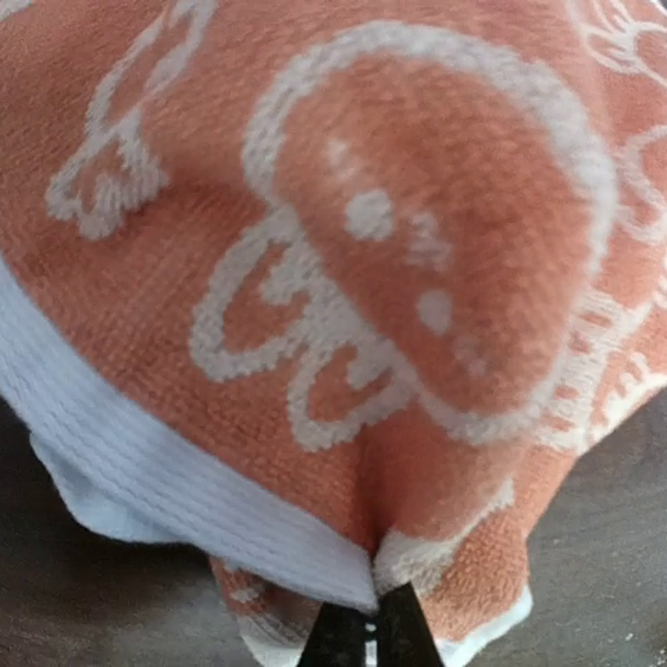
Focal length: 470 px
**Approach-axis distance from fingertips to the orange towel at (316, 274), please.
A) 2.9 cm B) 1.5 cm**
B

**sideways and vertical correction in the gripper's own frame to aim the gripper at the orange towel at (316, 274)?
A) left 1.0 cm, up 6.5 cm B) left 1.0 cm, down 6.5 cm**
A

